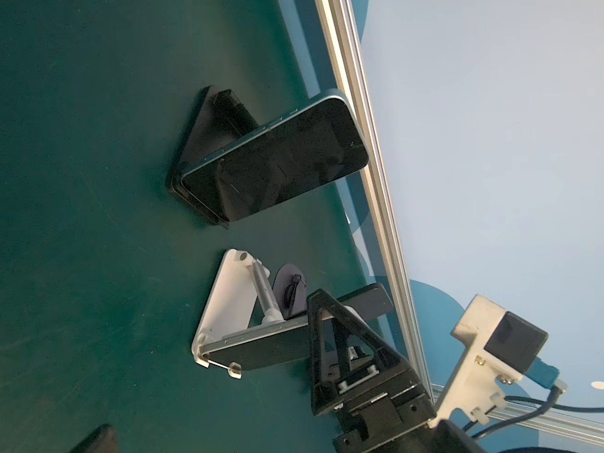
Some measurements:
Prompt: Estimate the actual length of the dark phone.
Response: 14.5 centimetres

Prompt: Q: distance between the black stand at pixel (224,120) and the dark phone at pixel (308,147)?
Response: 12.6 centimetres

